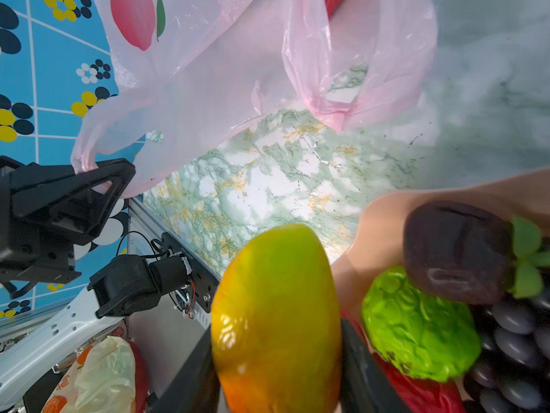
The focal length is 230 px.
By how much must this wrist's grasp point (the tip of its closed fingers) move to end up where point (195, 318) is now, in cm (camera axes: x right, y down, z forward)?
(-16.3, 17.0, 38.8)

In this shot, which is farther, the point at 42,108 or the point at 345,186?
the point at 42,108

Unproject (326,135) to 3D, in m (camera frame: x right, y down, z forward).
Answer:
(0.058, -0.075, 0.254)

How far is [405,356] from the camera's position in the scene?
151 millimetres

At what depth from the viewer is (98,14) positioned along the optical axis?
1.550ft

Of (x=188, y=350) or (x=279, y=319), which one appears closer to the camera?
(x=279, y=319)

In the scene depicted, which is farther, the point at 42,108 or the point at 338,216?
the point at 42,108

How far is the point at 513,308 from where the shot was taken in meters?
0.130

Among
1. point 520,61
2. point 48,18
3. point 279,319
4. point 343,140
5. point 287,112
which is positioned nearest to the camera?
point 279,319

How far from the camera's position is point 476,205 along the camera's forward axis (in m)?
0.141

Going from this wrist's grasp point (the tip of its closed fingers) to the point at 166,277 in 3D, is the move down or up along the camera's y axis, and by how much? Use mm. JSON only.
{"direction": "down", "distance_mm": 73}

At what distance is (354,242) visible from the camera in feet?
0.644

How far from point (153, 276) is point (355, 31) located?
0.440m

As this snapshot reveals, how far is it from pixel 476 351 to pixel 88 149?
1.040 ft

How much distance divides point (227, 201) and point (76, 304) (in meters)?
0.278

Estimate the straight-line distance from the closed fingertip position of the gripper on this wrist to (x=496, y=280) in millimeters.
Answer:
114

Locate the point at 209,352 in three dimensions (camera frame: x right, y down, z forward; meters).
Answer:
(-0.021, 0.043, 0.074)

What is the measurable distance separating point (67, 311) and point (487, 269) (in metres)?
0.510

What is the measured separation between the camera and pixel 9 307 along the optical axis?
0.550 m

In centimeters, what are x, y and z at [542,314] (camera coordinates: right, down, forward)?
(14.5, 5.5, 12.4)

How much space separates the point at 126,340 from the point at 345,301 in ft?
2.457

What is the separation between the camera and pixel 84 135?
199 millimetres

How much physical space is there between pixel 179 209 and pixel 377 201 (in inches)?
16.45

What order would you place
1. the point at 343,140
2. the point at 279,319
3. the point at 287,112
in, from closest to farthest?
the point at 279,319, the point at 343,140, the point at 287,112

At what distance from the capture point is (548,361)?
0.129 m

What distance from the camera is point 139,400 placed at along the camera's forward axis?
0.618 meters

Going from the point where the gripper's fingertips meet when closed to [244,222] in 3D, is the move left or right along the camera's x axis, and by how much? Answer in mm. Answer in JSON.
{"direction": "left", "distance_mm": 45}
